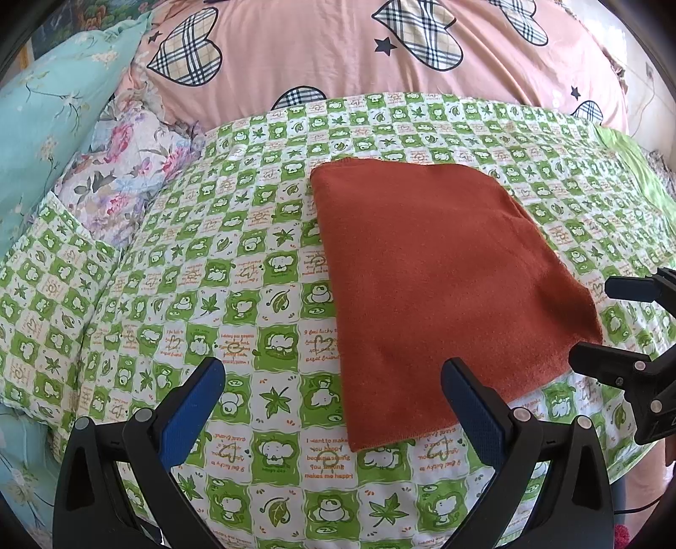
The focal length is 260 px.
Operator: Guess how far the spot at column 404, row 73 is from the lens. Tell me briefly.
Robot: 38 centimetres, roughly.
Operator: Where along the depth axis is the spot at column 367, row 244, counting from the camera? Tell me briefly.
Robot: 21 centimetres or so.
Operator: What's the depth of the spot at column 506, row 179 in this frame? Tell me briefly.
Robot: Roughly 32 centimetres from the viewpoint.
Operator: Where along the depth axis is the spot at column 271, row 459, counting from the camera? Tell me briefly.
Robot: 16 centimetres, roughly.
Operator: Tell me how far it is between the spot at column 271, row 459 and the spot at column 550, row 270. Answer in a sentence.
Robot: They're about 29 centimetres apart.
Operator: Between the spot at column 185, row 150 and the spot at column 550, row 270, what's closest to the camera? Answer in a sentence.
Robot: The nearer one is the spot at column 550, row 270.
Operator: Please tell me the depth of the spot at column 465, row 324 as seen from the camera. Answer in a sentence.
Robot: It's 17 centimetres away.
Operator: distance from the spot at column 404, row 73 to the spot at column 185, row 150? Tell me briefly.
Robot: approx 50 centimetres
